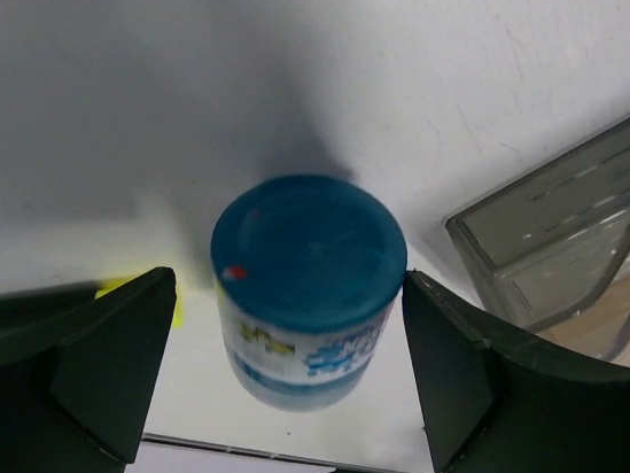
Query: how far away is pixel (288, 437) from the camera in this shot
Result: 0.423 metres
Query: Need depth of pixel (294, 173) from the camera.
Result: 0.169 metres
Query: What's the camera depth reading for pixel (41, 99)?
Result: 0.127 metres
Query: Could you estimate how far pixel (429, 21) is from the camera?
Result: 0.134 metres
